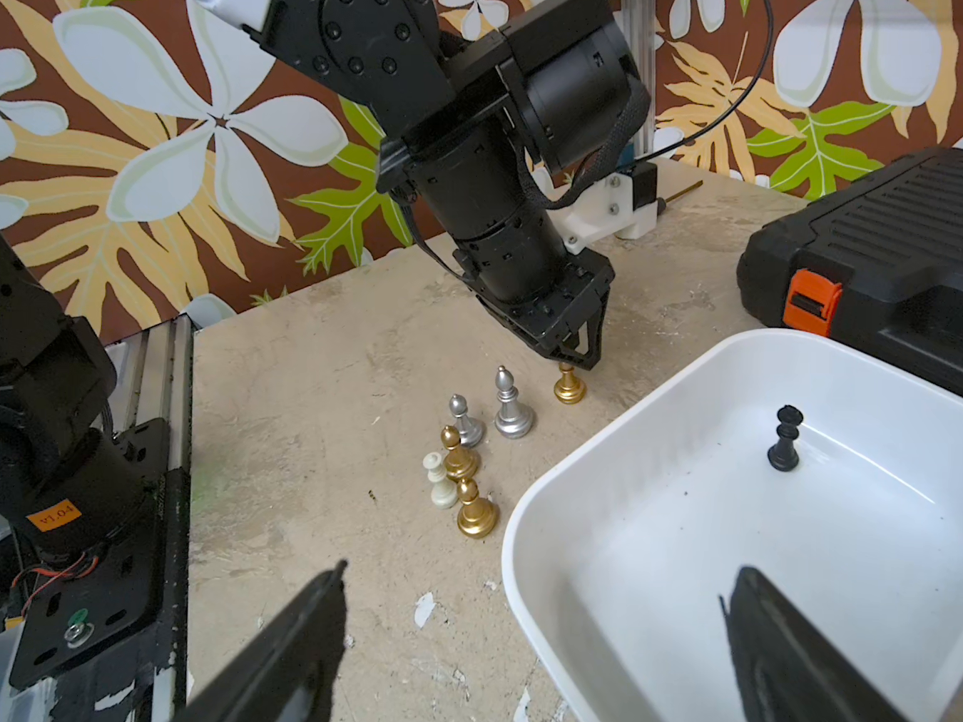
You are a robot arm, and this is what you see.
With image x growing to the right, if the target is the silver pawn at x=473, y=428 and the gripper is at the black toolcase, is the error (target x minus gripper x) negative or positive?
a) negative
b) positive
a)
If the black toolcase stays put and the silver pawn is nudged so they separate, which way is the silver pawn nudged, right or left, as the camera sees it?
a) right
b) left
b)
